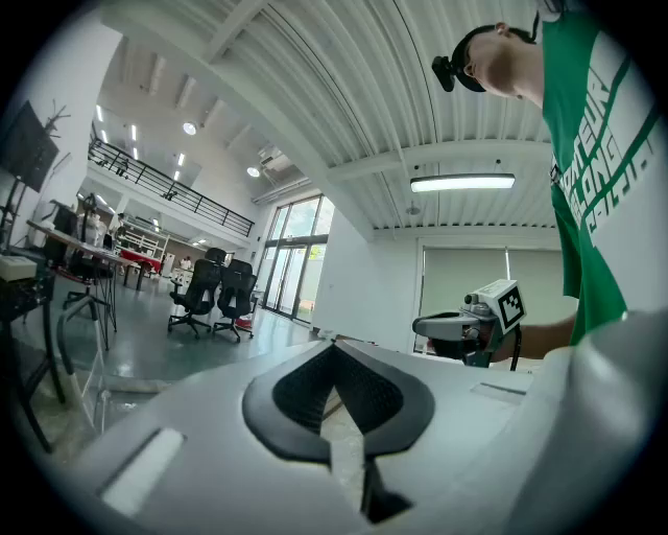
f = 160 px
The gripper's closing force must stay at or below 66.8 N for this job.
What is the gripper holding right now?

Nothing that can be seen.

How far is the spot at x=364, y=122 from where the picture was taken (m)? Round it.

Around 1.2 meters.

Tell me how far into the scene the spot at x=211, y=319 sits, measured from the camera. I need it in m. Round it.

Its depth is about 2.1 meters.

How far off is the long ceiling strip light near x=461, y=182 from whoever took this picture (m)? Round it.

It's roughly 1.3 meters from the lens.

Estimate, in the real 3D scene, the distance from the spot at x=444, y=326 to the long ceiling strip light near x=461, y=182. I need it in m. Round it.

Around 1.8 meters, point to point.

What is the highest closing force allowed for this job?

The highest closing force allowed is 66.8 N.

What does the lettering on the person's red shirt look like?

The shirt is green and white, not red.

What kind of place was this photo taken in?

It is a bright, high-ceilinged indoor workspace with white walls, desks and office chairs.

